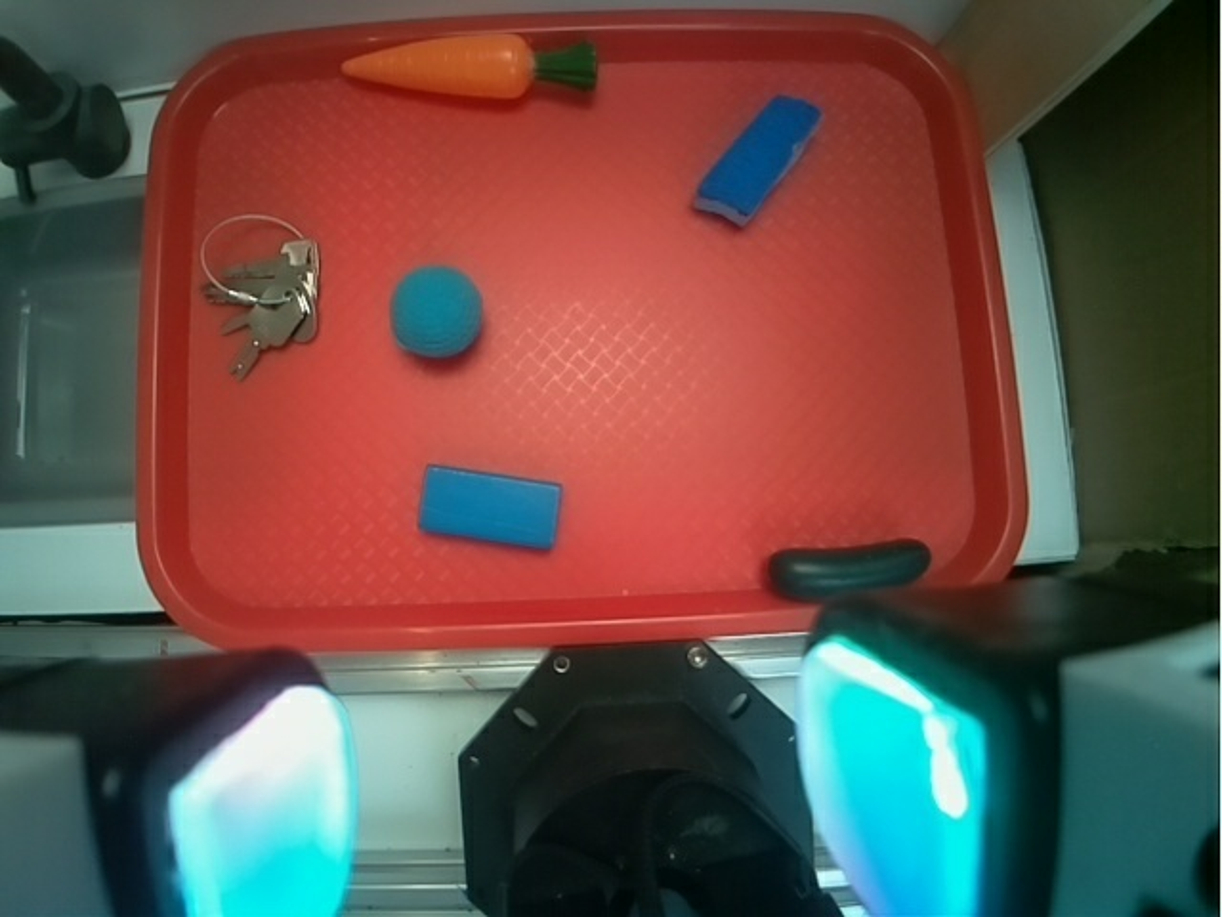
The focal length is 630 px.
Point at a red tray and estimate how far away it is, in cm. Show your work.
Position in the image: (575, 612)
Endpoints: (141, 346), (1003, 313)
Size in pixels = √((1003 - 141)² + (346 - 313)²) = 863 px
True size ≈ 40.1 cm
Distance from the camera = focal length × true size / size in pixels = 630 × 40.1 / 863 = 29.3 cm
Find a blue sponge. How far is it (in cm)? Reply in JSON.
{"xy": [758, 159], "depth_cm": 28.7}
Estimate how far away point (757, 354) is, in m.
0.296
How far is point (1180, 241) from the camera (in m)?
0.230
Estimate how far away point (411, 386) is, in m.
0.293
